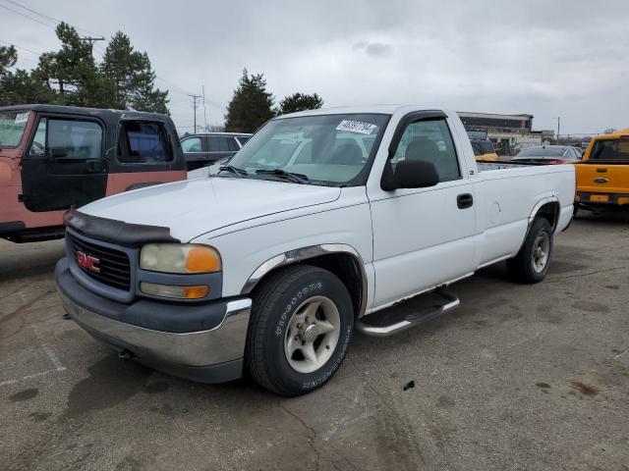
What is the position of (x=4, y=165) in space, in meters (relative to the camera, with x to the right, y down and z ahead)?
(-3.48, -0.79, 5.48)

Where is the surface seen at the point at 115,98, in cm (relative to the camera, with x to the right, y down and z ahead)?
(-1492, -1028, 3659)

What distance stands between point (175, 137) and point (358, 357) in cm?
471

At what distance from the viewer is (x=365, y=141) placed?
3.56m

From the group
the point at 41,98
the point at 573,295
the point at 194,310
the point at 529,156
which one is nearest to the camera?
the point at 194,310

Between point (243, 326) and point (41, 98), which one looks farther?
point (41, 98)

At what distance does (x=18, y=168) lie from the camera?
5.49m

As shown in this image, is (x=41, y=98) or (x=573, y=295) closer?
(x=573, y=295)

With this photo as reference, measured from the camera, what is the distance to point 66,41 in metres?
32.4

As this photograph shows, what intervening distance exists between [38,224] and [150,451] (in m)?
4.09

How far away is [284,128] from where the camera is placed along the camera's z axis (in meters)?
4.24

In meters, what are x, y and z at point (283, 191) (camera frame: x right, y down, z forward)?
(-0.20, -0.28, 3.14)

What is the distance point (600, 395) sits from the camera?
10.2 ft

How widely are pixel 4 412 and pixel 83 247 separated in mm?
1079

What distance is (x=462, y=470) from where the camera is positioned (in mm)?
2410

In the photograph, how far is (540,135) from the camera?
2847 inches

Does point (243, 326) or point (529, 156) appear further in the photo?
point (529, 156)

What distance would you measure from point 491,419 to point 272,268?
1554 mm

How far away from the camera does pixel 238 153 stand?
170 inches

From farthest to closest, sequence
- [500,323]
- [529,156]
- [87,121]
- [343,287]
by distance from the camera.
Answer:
[529,156] → [87,121] → [500,323] → [343,287]

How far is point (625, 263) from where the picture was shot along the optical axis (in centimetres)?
656

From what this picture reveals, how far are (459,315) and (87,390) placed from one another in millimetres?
3183

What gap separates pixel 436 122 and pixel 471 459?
8.75 feet
